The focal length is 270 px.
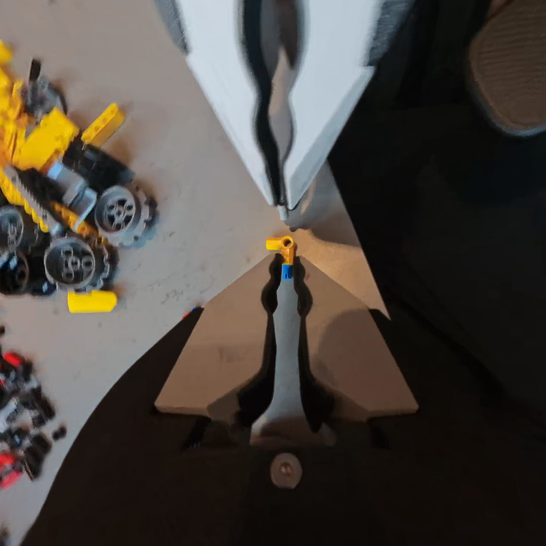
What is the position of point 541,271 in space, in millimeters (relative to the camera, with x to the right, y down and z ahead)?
(204, -1, 190)

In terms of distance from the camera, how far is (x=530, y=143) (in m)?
0.196

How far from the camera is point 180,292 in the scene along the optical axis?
0.570 ft

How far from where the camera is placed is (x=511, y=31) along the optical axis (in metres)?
0.137

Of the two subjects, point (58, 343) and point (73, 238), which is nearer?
point (73, 238)

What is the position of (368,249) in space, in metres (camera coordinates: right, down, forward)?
(0.095, -0.022, 0.258)

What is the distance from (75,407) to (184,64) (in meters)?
0.243

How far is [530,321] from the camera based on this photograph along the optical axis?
19.5cm

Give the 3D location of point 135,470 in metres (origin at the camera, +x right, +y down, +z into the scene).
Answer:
(-0.027, 0.039, 0.053)

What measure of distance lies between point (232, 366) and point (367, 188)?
226 millimetres

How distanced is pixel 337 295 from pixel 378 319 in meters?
0.018

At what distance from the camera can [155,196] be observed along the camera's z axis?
18.7 cm

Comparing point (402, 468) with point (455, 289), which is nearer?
point (402, 468)

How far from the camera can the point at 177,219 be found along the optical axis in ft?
0.592

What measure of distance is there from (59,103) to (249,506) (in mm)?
281

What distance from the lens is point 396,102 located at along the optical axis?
0.560 m

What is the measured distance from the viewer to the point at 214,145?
179 millimetres

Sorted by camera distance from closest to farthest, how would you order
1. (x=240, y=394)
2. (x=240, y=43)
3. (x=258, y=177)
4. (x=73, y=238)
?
1. (x=240, y=394)
2. (x=240, y=43)
3. (x=258, y=177)
4. (x=73, y=238)

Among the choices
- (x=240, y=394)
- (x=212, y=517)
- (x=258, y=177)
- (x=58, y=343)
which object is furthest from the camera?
(x=58, y=343)

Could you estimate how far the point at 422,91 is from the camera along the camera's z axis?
1.844 feet

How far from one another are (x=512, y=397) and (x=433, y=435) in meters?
0.254

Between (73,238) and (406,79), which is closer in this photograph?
(73,238)

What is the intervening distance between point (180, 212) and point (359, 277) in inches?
4.75
